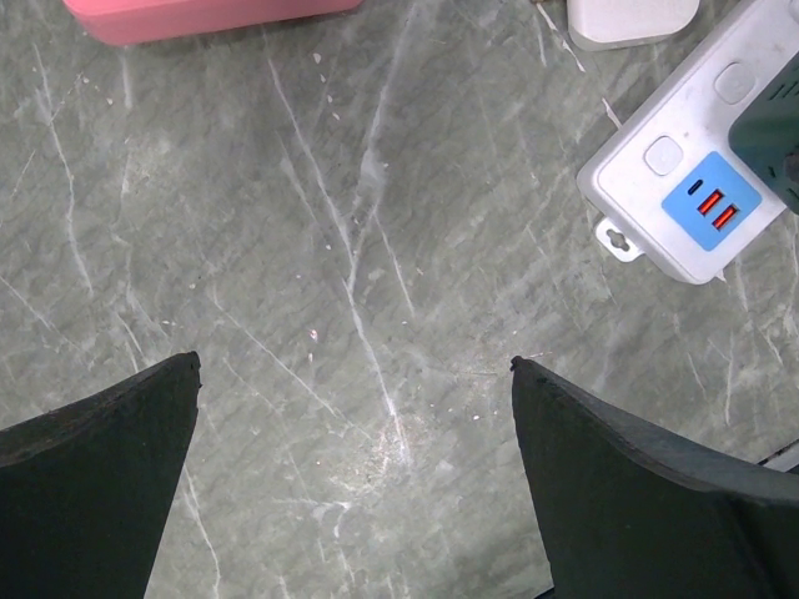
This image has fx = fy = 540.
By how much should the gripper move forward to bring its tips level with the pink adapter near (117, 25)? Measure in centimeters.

16.0 cm.

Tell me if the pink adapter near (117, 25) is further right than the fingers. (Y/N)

N.

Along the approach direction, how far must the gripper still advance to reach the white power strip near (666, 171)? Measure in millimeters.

122 mm.

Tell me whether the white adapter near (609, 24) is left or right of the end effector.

Right.

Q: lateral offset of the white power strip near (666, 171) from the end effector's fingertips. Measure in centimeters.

13.8 cm to the right.

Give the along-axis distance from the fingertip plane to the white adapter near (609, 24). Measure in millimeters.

177 mm.

